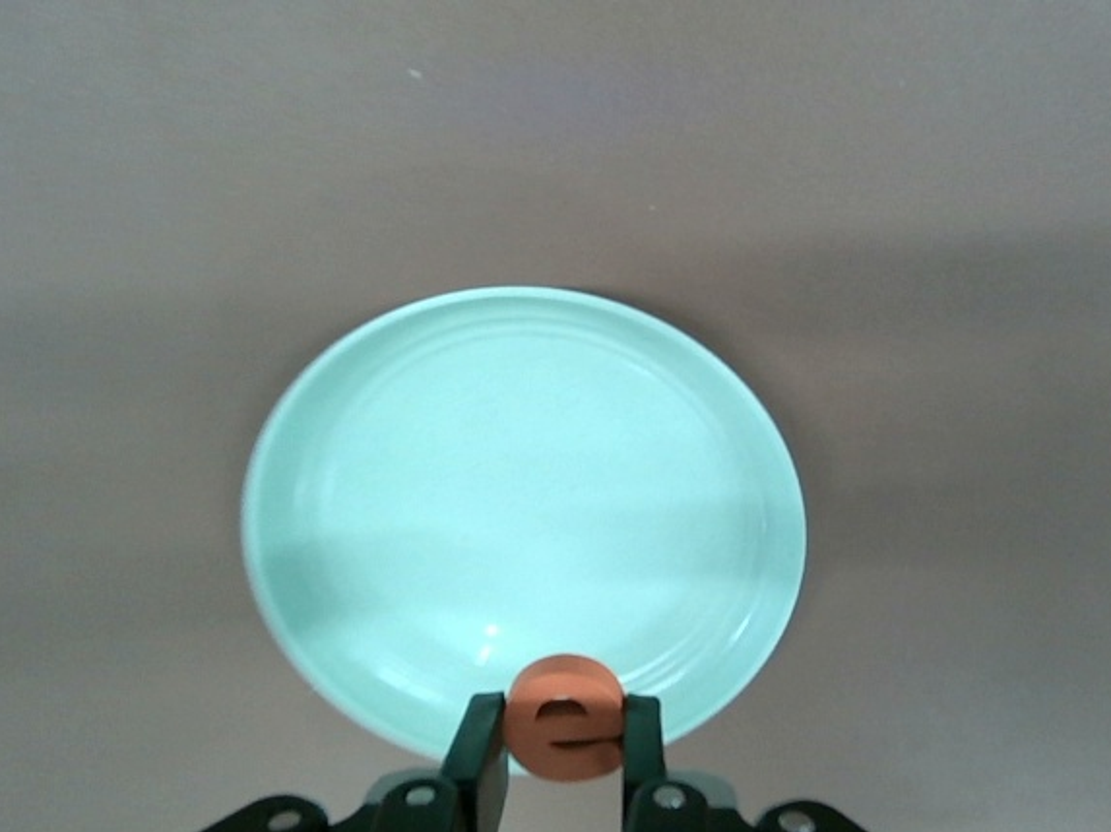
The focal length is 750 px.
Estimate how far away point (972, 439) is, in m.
0.281
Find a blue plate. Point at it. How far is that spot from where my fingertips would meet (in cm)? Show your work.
Where the fingertips would meet: at (568, 741), depth ~ 16.4 cm
Blue plate: at (510, 476), depth ~ 27.9 cm
Ahead = object depth - fingertip depth = 27.9 - 16.4 = 11.5 cm
Right of the fingertips ~ -2.9 cm
Down from the fingertips ~ -5.7 cm
Total distance = sqrt(ahead**2 + right**2 + down**2) = sqrt(11.5**2 + (-2.9)**2 + (-5.7)**2) = 13.2 cm
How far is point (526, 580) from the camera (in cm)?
29.8
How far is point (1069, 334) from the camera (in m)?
0.266
